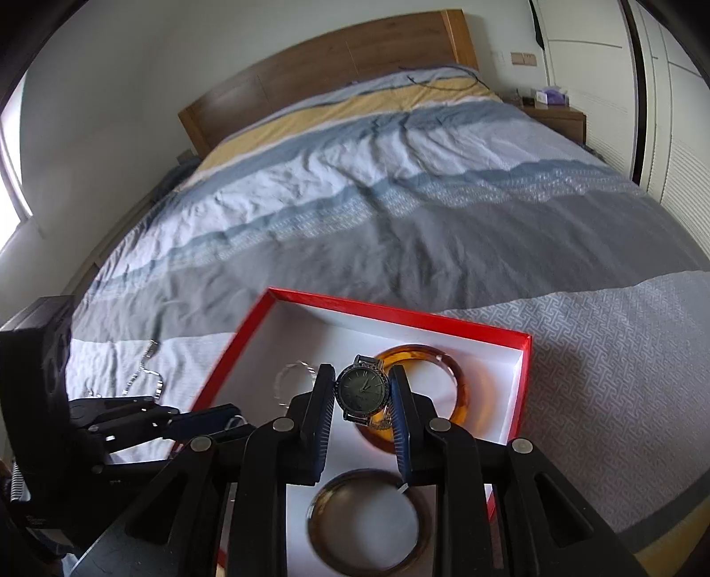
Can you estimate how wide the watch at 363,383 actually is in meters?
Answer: 0.022
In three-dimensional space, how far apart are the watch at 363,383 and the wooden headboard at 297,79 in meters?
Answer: 1.676
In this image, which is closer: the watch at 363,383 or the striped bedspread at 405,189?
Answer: watch
